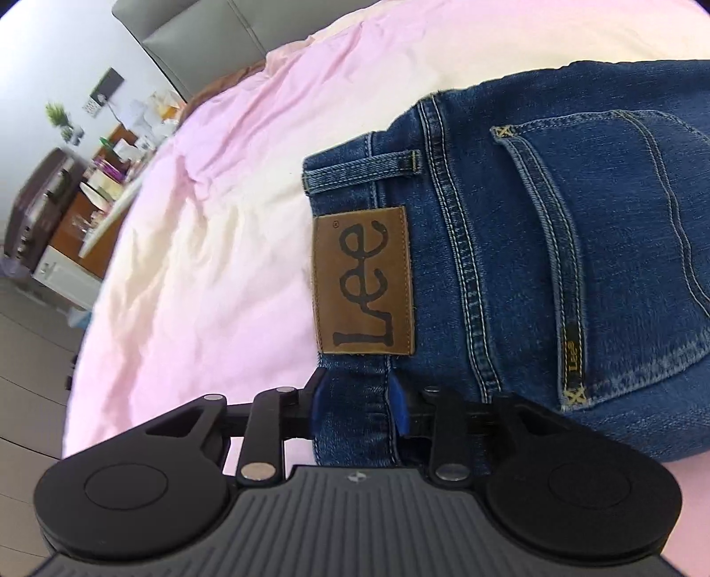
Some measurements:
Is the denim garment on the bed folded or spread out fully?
The denim garment is folded.
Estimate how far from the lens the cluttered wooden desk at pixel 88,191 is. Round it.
I'd estimate 0.82 m.
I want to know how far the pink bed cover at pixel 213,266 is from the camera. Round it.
The pink bed cover at pixel 213,266 sits about 0.25 m away.
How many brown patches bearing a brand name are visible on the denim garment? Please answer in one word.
One
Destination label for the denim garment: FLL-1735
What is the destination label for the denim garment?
The destination label for the denim garment is FLL-1735.
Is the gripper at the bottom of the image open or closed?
The gripper is open.
